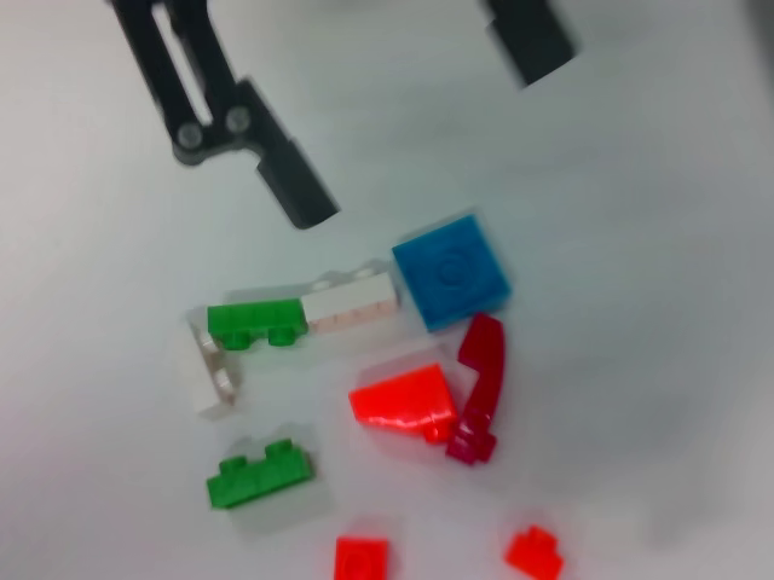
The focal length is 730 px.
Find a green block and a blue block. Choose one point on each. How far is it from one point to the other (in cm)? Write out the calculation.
Green block: pixel (243, 482), depth ≈ 23.4 cm
Blue block: pixel (450, 268), depth ≈ 25.5 cm
Gap in the image plane ≈ 9.6 cm
Depth gap = 25.5 - 23.4 = 2.1 cm
Distance = √(gap in the image plane² + depth gap²) = √(9.6² + 2.1²) = 9.8 cm
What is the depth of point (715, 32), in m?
0.286
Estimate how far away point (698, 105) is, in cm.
27.8
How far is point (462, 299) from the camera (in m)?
0.252
